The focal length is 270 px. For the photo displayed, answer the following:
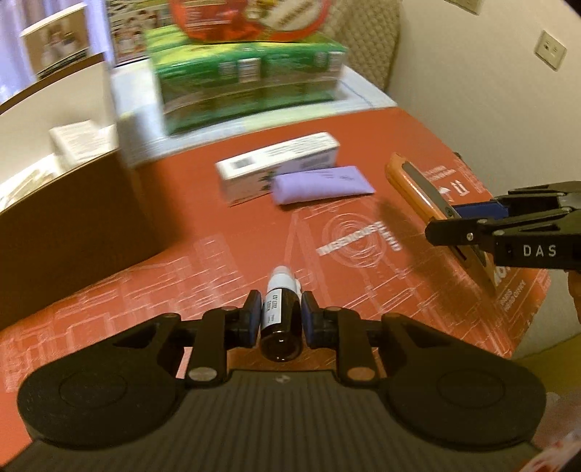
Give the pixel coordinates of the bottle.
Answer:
(280,316)

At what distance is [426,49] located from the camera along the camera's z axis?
2.246 feet

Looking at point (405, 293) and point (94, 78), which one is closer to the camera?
point (405, 293)

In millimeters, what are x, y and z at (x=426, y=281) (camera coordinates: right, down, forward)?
(140, 49, 235)

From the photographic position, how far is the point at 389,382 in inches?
2.16

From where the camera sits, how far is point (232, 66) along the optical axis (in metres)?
0.273

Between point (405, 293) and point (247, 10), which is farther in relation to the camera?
point (247, 10)

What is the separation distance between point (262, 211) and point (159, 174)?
128 millimetres

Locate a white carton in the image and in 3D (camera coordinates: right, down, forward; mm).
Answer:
(280, 163), at (-3, -63, 253)

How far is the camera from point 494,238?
12.1cm

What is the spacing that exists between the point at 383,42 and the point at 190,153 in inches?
32.05

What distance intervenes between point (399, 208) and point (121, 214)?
27.1 centimetres

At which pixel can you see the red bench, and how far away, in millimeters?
(182, 218), 251 millimeters

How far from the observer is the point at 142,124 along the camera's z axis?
326 mm

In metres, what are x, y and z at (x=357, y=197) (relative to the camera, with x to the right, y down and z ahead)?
(0.082, -0.036, 0.286)

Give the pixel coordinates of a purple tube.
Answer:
[320,183]

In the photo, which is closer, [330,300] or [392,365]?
[392,365]

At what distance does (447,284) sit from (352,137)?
22.7 cm

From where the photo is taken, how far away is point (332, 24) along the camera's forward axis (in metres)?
0.599

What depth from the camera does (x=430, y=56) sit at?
0.690 m

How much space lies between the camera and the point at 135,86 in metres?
0.390
